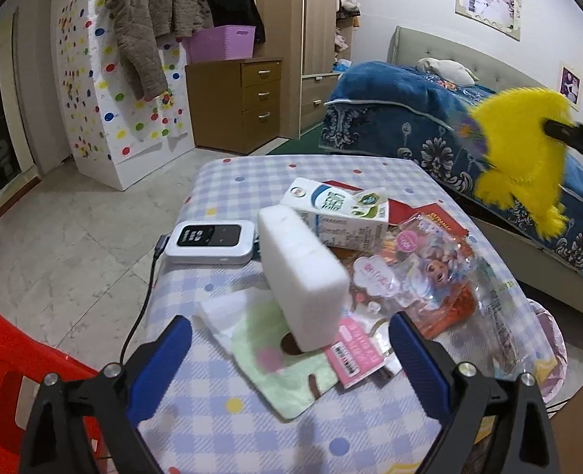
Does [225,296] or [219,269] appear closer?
[225,296]

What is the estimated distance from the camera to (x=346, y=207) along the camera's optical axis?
0.24 meters

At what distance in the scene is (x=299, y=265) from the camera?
0.484 feet

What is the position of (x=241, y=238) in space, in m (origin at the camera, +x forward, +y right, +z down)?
(0.260, -0.052, 0.002)

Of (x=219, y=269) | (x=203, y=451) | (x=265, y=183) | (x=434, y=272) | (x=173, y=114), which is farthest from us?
(x=173, y=114)

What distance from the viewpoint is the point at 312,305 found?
0.14m

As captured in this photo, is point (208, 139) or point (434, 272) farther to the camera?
point (208, 139)

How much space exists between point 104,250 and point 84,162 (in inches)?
37.78

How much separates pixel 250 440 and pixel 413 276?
0.18m

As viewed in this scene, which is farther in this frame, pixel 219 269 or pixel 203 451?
pixel 219 269

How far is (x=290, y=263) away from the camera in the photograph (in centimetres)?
15.1

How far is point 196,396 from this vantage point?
0.499 ft

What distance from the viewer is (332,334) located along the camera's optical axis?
6.51 inches

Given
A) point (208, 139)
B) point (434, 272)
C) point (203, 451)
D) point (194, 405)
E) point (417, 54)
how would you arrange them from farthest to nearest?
1. point (417, 54)
2. point (208, 139)
3. point (434, 272)
4. point (194, 405)
5. point (203, 451)

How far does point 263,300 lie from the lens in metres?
0.20

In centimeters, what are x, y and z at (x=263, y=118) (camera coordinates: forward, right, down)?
(145.2, -17.1, -74.3)

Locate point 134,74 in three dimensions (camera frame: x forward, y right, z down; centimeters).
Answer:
(86.6, -76.8, -81.5)

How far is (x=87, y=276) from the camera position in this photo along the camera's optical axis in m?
0.74

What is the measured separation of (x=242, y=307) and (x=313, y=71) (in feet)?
5.89

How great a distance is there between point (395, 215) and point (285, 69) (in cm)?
148.3

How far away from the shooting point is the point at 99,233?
3.052 feet

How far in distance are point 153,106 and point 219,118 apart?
0.41 meters

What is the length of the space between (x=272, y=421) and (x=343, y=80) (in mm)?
636
